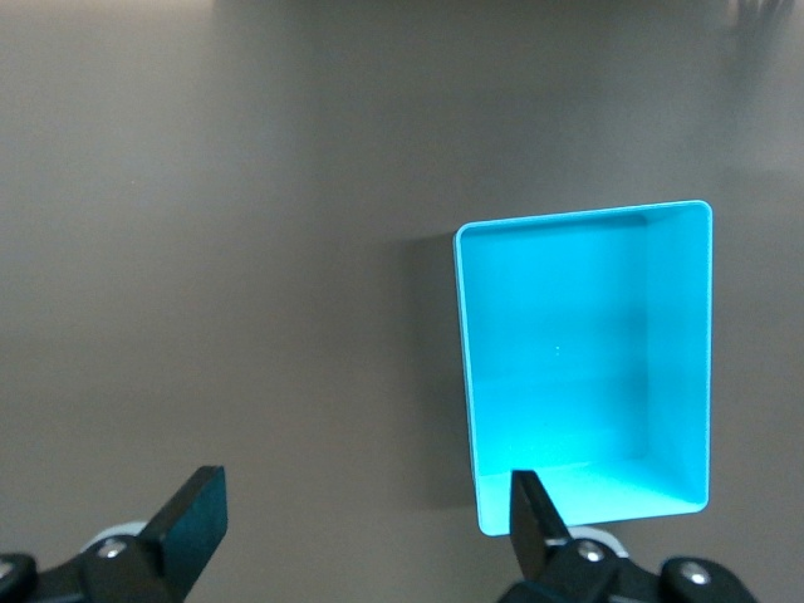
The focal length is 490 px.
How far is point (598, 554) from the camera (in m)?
0.103
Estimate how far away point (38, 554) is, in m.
0.571
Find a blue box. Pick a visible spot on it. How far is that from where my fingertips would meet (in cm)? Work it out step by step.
Where the fingertips would meet: at (373, 480), depth ≈ 16.4 cm
Blue box: at (584, 304), depth ≈ 54.8 cm
Forward = object depth − fingertip depth = 54.8 − 16.4 = 38.4 cm
Right of the fingertips ≈ 21.3 cm
Down from the fingertips ≈ -5.8 cm
Straight-line distance = √(forward² + right² + down²) = √(38.4² + 21.3² + (-5.8)²) = 44.3 cm
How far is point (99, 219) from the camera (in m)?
0.518
